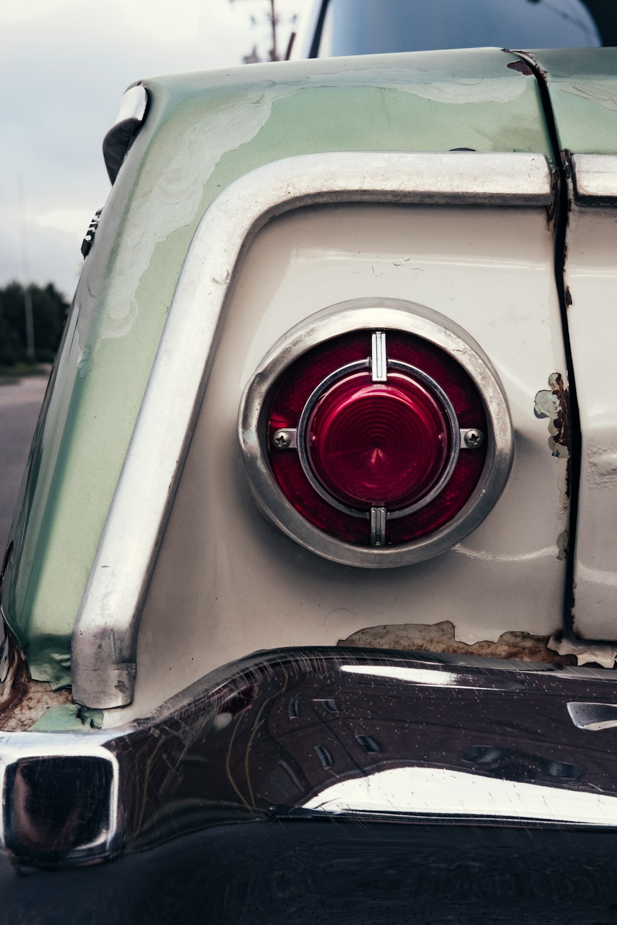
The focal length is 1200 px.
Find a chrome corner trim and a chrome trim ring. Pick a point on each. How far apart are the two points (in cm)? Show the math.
Chrome corner trim: at (196, 355), depth ≈ 72.6 cm
Chrome trim ring: at (373, 321), depth ≈ 70.5 cm
Difference in the image plane ≈ 10.8 cm
Depth difference = 72.6 - 70.5 = 2.1 cm
Straight-line distance = sqrt(difference in the image plane^2 + depth difference^2) = sqrt(10.8^2 + 2.1^2) = 11.0 cm
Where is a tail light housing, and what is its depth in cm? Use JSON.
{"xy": [376, 433], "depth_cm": 70.8}
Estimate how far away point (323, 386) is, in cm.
71.0
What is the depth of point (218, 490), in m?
0.741
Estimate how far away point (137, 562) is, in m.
0.703
